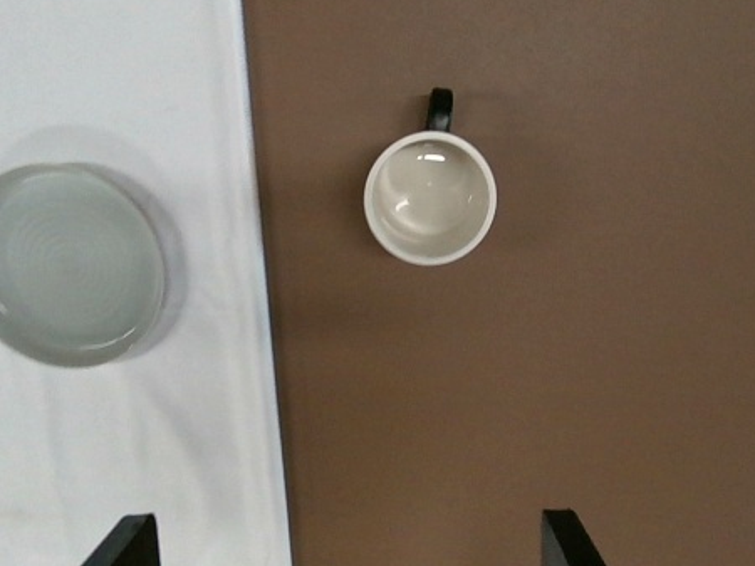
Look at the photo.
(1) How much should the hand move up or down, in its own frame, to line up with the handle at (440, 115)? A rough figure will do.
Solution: up 15 cm
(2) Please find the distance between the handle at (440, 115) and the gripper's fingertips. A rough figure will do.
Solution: 39 cm
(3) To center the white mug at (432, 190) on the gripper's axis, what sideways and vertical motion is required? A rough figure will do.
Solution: right 5 cm and up 10 cm
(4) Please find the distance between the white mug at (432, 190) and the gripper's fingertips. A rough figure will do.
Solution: 41 cm
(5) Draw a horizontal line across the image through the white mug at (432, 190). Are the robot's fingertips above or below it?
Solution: below
